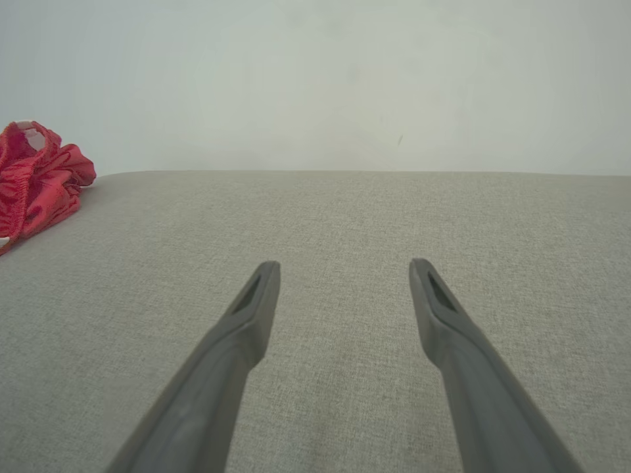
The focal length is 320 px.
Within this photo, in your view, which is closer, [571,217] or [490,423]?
[490,423]

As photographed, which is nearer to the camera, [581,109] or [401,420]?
[401,420]

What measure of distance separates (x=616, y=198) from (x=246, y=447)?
38.3 centimetres

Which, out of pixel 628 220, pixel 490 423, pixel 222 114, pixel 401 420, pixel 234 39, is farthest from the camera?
pixel 222 114

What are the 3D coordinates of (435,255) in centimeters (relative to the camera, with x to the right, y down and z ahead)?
(9.5, 1.4, 24.4)

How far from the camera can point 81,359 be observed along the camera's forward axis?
0.758ft

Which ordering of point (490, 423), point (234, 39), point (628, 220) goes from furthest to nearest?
1. point (234, 39)
2. point (628, 220)
3. point (490, 423)

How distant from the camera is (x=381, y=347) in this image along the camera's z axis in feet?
0.613

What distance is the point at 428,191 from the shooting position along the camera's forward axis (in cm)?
35.1

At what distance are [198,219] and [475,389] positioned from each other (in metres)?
0.346

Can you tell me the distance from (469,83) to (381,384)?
502 millimetres

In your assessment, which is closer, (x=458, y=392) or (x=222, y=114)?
(x=458, y=392)

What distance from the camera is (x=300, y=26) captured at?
55.2cm

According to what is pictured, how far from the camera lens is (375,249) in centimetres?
26.6

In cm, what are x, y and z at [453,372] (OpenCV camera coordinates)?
(3.2, 3.2, 6.9)

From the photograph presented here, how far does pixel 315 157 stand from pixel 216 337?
23.72 inches

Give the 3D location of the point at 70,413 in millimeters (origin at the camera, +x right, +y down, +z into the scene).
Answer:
(-150, 108, 201)

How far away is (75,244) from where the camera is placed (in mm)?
369

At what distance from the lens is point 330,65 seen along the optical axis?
0.562m

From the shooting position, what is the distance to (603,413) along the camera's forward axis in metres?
0.131

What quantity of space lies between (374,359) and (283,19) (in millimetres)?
575

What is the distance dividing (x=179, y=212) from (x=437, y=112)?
42.6cm

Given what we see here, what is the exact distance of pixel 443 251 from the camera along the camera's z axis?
24.7cm
